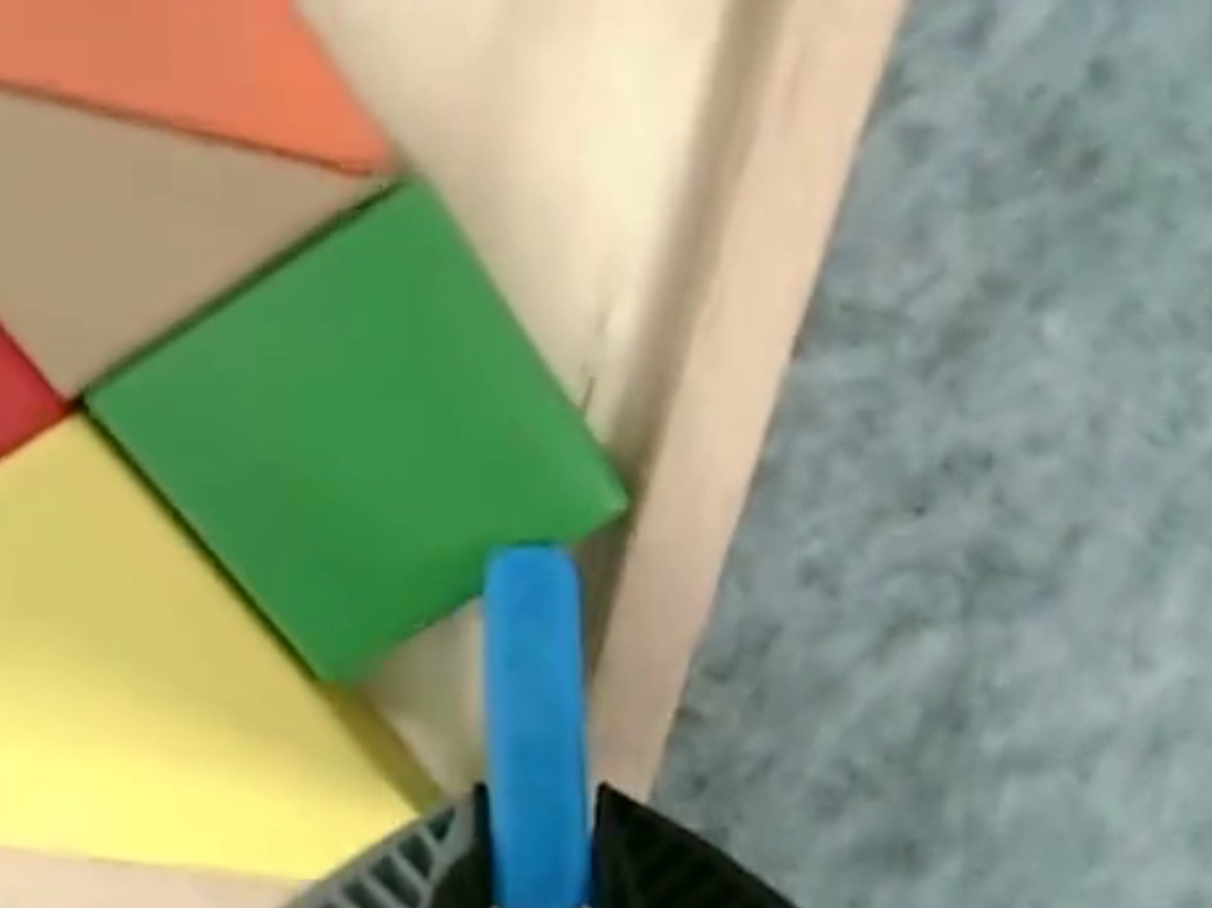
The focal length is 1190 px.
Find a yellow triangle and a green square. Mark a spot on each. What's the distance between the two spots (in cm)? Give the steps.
Yellow triangle: at (32, 673), depth ≈ 10.6 cm
Green square: at (357, 425), depth ≈ 9.6 cm
Offset across the image ≈ 3.7 cm
Depth offset = 10.6 - 9.6 = 1.0 cm
Straight-line distance = √(offset across the image² + depth offset²) = √(3.7² + 1.0²) = 3.8 cm
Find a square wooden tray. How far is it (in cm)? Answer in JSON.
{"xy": [637, 158], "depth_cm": 9.1}
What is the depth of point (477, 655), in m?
0.117
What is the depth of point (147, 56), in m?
0.081
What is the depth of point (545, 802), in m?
0.105
